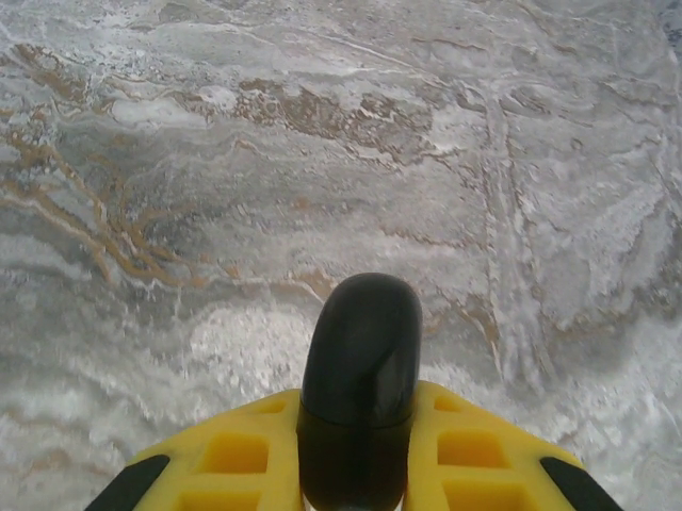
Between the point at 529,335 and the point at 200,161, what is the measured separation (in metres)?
0.208

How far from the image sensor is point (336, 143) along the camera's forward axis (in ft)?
0.740

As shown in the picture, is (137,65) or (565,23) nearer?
(137,65)

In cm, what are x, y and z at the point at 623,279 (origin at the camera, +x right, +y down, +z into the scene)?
(20.4, 1.7, 30.5)

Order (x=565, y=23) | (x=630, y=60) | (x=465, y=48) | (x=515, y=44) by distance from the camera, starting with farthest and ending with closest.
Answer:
(x=630, y=60)
(x=565, y=23)
(x=515, y=44)
(x=465, y=48)

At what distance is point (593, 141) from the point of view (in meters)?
0.332

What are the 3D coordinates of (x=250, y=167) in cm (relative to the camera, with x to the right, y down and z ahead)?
(-4.6, -4.3, 20.1)

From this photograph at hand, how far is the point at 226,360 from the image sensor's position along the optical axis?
175 mm

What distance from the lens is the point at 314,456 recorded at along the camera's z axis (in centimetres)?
6.9

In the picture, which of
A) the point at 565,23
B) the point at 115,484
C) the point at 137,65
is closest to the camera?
the point at 115,484

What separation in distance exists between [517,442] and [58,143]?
0.192 meters

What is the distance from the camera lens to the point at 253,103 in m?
0.210

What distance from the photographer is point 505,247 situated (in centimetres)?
26.0

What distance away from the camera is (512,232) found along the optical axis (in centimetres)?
26.6

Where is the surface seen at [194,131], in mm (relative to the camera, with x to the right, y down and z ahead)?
(-71, -58, 194)

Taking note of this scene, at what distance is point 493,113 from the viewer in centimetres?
28.8

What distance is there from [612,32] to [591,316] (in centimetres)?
28.9

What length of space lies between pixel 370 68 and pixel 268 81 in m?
0.067

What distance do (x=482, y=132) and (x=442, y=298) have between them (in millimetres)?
122

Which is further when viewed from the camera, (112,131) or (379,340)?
(112,131)

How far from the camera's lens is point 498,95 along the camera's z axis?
0.295 meters

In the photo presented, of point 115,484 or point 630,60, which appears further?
point 630,60

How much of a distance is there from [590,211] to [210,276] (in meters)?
0.275
